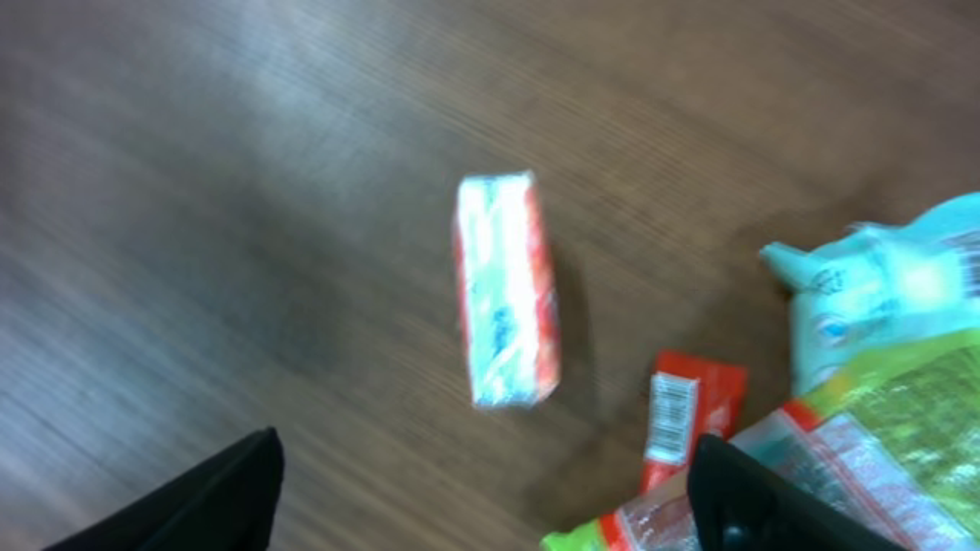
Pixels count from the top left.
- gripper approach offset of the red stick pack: 9 cm
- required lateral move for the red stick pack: right
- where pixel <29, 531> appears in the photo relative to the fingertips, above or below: below
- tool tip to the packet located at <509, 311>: 6 cm
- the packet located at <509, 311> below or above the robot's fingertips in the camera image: above
